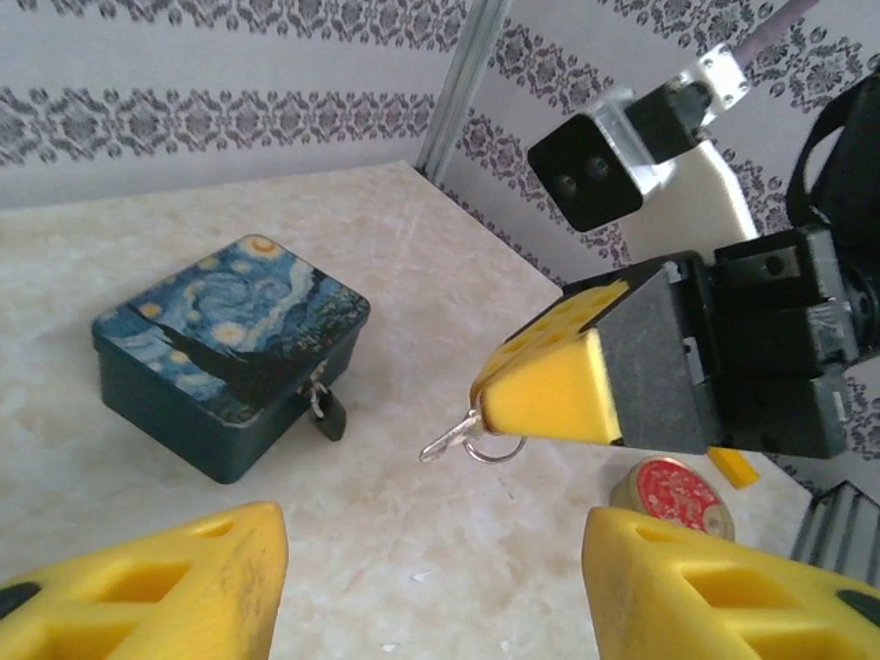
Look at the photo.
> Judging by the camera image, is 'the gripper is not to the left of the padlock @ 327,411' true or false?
True
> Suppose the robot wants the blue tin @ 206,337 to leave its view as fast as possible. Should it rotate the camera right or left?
Right
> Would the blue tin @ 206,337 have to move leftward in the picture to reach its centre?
No
